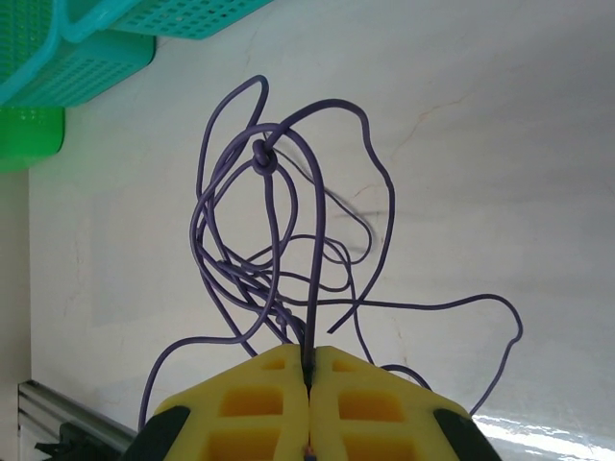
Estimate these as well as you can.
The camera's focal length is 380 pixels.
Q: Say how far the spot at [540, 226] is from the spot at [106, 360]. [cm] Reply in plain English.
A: The spot at [540, 226] and the spot at [106, 360] sit about 48.0 centimetres from each other.
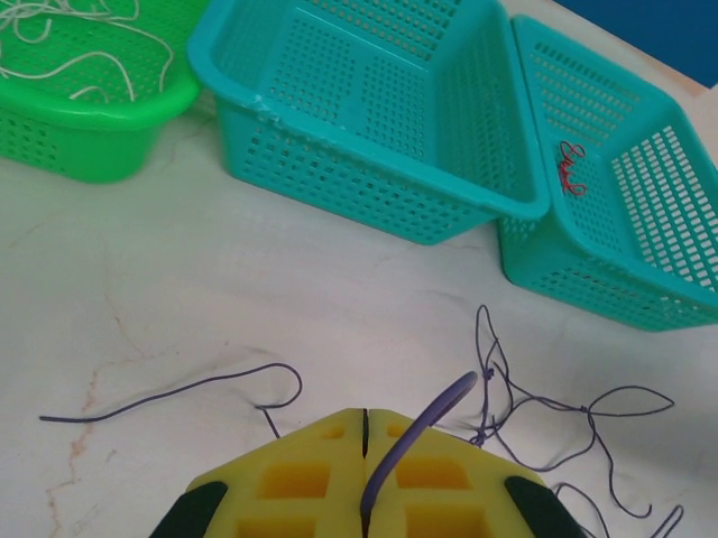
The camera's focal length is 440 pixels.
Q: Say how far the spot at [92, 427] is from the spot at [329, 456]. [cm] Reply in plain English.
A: The spot at [92, 427] and the spot at [329, 456] sit about 21.3 centimetres from each other.
